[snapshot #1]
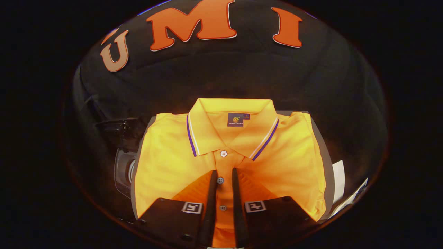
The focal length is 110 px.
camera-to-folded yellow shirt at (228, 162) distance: 17.3 cm
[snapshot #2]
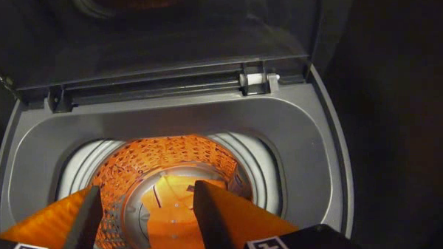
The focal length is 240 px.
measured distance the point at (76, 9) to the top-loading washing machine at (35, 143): 19.6 cm
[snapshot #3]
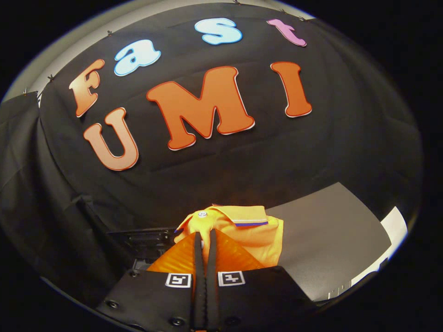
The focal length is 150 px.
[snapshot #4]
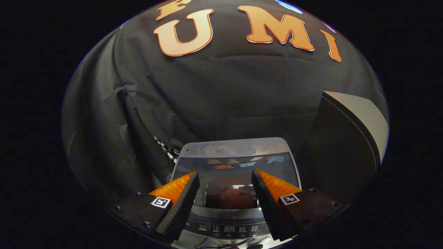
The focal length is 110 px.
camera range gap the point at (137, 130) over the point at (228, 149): 22.0 cm
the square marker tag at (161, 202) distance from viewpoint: 6.1 cm
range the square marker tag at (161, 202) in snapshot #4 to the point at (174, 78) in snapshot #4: 60.5 cm
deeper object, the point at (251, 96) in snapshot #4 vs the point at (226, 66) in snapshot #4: the point at (251, 96) in snapshot #4
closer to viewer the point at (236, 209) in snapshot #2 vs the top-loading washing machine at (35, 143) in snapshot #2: the point at (236, 209) in snapshot #2
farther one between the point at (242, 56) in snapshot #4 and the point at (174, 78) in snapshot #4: the point at (174, 78) in snapshot #4
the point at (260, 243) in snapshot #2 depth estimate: 7.9 cm
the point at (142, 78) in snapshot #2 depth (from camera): 24.1 cm
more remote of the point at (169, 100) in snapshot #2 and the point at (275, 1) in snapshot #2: the point at (169, 100) in snapshot #2
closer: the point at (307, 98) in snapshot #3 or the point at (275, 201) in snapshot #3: the point at (307, 98) in snapshot #3
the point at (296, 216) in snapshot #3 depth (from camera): 58.7 cm
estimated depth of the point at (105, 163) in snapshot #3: 61.1 cm
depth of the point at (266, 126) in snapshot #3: 58.9 cm
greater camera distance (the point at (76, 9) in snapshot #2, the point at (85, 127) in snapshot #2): the point at (85, 127) in snapshot #2
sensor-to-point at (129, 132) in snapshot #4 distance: 48.3 cm
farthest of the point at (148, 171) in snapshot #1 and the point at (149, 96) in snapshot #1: the point at (149, 96) in snapshot #1
